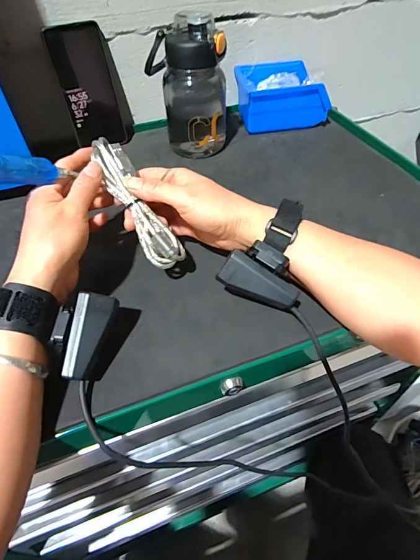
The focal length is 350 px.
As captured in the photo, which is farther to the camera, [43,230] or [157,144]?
[157,144]

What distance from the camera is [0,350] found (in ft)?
0.790

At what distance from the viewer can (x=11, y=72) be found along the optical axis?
0.473 m

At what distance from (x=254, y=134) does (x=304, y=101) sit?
0.089 metres

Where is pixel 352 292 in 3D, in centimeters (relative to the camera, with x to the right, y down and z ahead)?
(12.0, 1.1, 29.4)

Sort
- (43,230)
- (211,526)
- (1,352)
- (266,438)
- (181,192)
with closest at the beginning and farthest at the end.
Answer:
(1,352), (43,230), (181,192), (266,438), (211,526)

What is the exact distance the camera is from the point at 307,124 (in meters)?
0.571

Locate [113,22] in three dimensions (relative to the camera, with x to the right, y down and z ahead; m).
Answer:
(-0.135, -0.358, 0.485)

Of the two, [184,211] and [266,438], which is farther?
[266,438]

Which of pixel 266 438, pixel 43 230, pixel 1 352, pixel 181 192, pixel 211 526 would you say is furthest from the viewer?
pixel 211 526

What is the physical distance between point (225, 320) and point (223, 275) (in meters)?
0.050

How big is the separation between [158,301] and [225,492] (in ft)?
1.820

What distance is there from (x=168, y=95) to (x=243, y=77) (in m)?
0.161

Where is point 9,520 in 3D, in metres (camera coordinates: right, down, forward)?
(-0.128, 0.154, 0.223)

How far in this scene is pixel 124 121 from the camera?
1.818ft

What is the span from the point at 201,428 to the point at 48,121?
0.481 metres

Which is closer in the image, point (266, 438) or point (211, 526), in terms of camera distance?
point (266, 438)

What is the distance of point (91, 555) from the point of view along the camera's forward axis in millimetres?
664

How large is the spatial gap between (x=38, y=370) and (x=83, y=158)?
0.199 metres

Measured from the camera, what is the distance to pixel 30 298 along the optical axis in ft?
0.831

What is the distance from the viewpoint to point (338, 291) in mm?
299

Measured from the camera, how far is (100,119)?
21.02 inches

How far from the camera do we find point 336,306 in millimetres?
304
